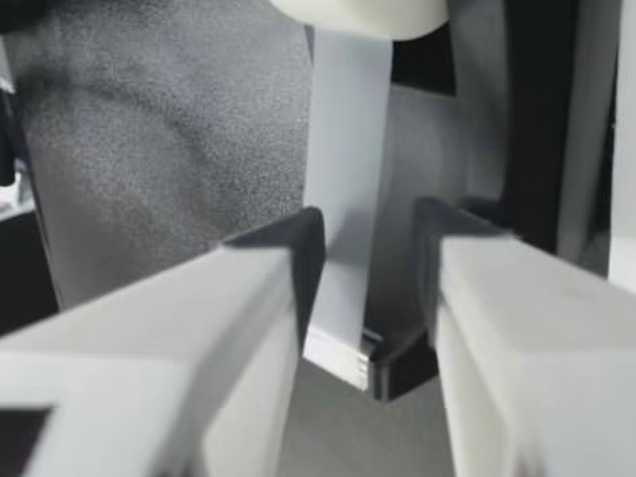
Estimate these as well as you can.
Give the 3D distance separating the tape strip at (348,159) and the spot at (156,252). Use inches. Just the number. 8.1
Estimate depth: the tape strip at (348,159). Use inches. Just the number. 6.4
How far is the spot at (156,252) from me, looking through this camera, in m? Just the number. 0.353
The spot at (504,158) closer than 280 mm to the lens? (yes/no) Yes
